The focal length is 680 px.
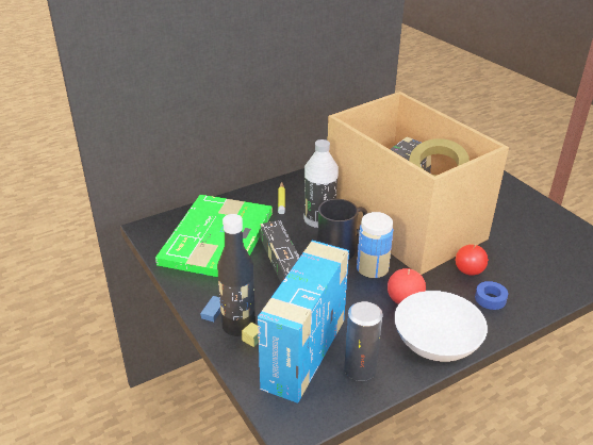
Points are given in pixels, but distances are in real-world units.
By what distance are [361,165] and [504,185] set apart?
16.79 inches

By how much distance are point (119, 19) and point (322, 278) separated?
0.74m

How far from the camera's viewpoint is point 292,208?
4.926 ft

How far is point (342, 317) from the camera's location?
119.5 centimetres

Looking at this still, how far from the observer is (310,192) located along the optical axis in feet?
4.59

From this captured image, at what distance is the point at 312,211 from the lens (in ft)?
4.67

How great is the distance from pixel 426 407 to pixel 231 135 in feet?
3.14

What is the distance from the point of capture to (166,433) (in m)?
1.87

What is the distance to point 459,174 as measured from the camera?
122.8cm

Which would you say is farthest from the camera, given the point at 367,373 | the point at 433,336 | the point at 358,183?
the point at 358,183

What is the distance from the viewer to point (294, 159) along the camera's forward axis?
1.87m

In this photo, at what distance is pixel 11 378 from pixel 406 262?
133.0cm

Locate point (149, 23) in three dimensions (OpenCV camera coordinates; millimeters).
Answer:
(-315, -425, 1453)

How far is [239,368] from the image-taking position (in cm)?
112.1

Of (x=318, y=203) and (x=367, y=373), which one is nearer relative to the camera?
(x=367, y=373)

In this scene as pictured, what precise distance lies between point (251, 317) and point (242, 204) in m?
0.36

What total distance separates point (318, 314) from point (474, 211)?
0.45 meters

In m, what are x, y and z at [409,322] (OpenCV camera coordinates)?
(0.199, 0.176, 1.190)

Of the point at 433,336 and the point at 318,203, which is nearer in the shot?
the point at 433,336

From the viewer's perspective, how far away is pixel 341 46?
1.75 metres

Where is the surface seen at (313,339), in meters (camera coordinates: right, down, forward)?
(0.027, 0.182, 1.053)

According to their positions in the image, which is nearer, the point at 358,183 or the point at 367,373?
the point at 367,373

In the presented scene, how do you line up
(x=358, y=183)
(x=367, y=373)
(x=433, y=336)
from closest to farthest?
(x=367, y=373) → (x=433, y=336) → (x=358, y=183)
